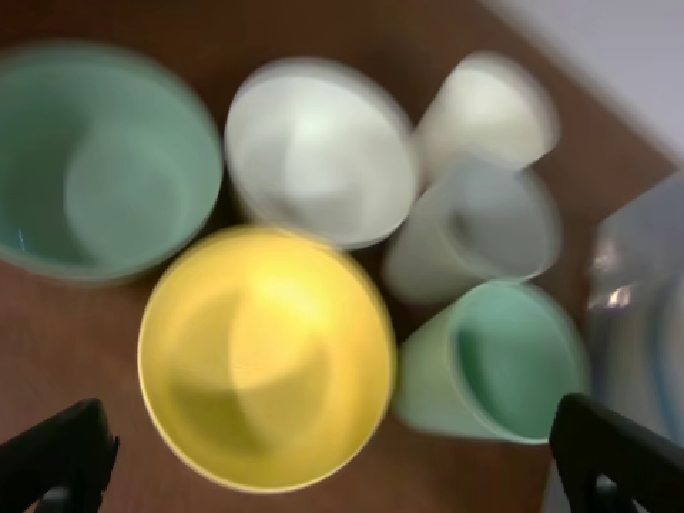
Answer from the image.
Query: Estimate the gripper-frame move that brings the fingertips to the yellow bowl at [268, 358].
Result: left by 1.5 inches, then down by 3.5 inches, then forward by 5.3 inches
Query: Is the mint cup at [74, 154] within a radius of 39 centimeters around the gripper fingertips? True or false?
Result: true
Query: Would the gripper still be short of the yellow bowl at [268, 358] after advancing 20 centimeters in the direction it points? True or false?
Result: false
